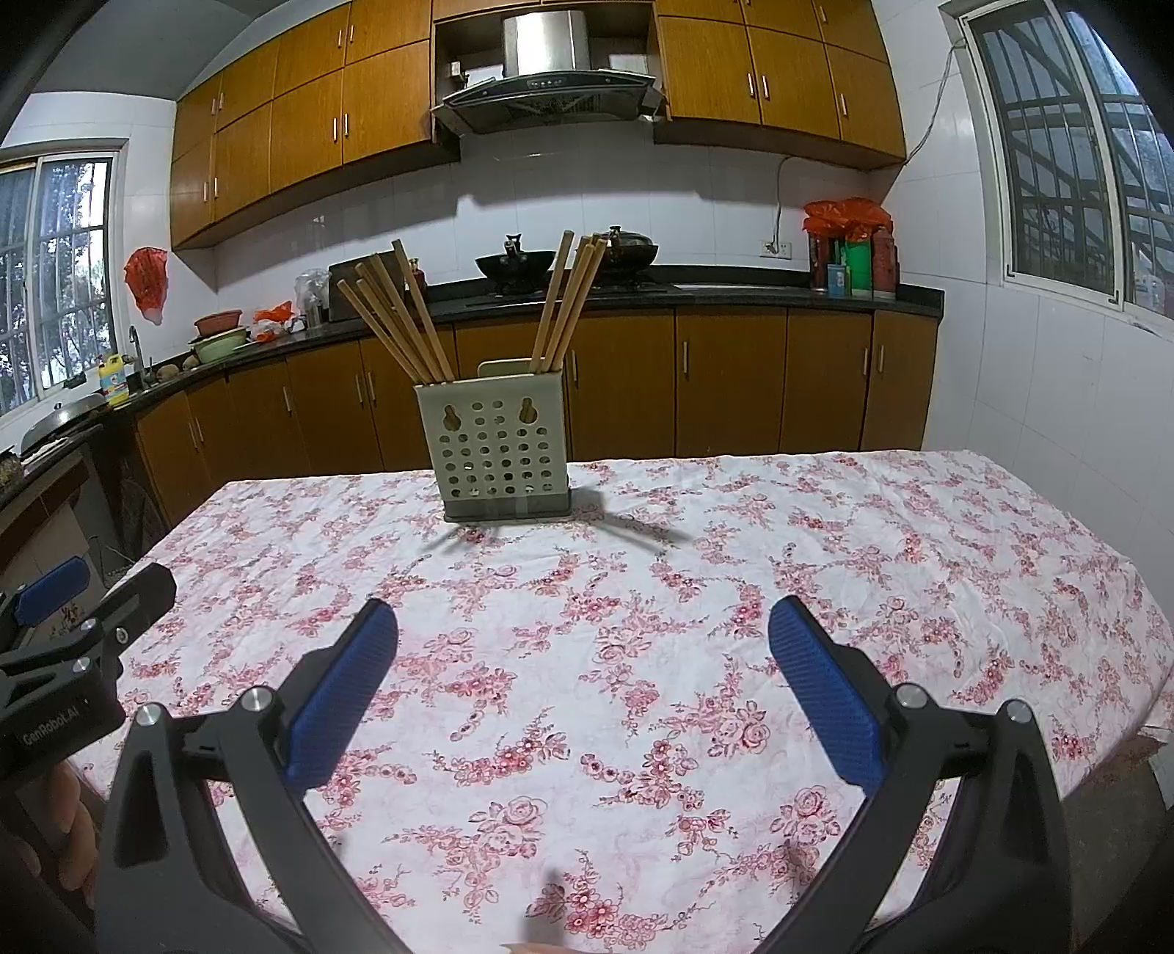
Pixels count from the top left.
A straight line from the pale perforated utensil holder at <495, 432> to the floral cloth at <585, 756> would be 28.5 centimeters long.
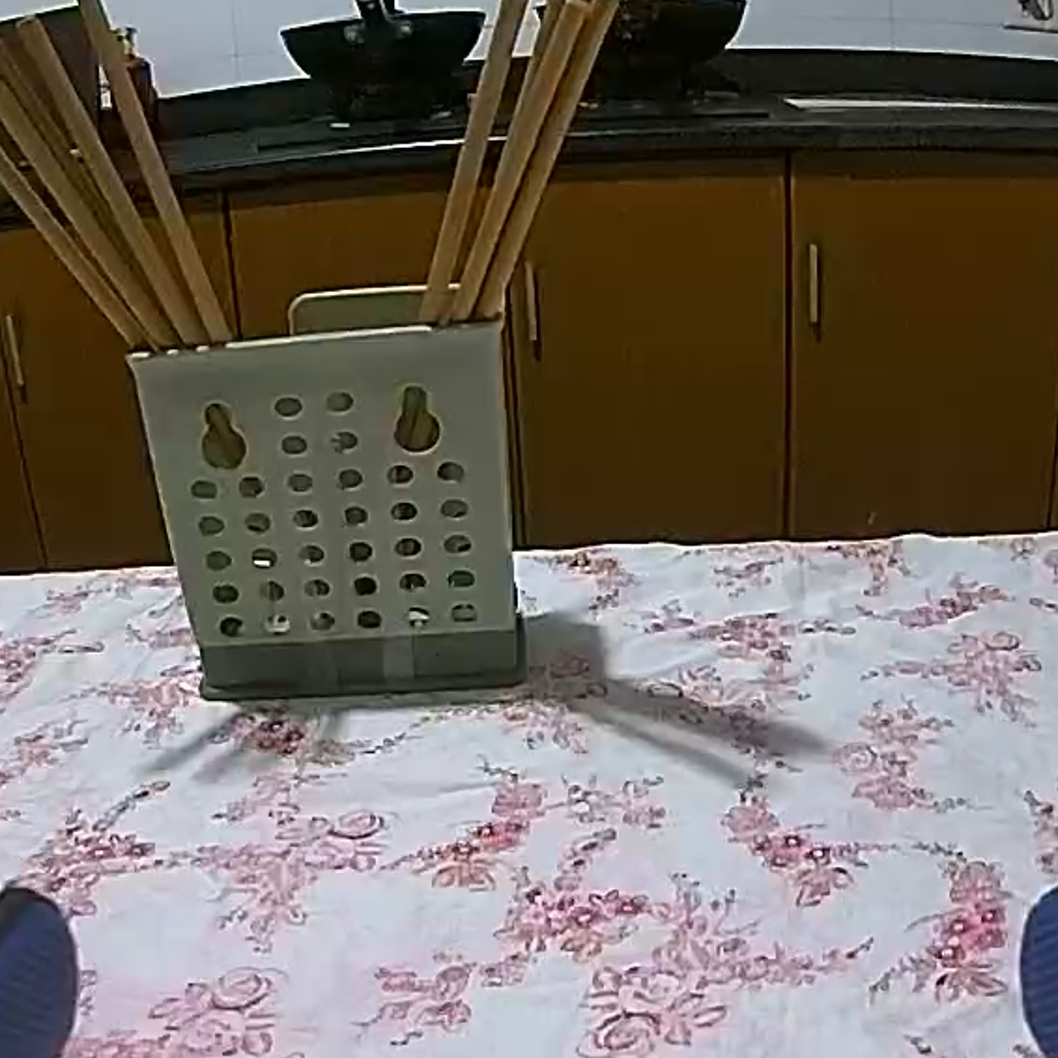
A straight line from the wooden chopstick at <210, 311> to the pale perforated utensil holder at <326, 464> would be 6.9 centimeters long.
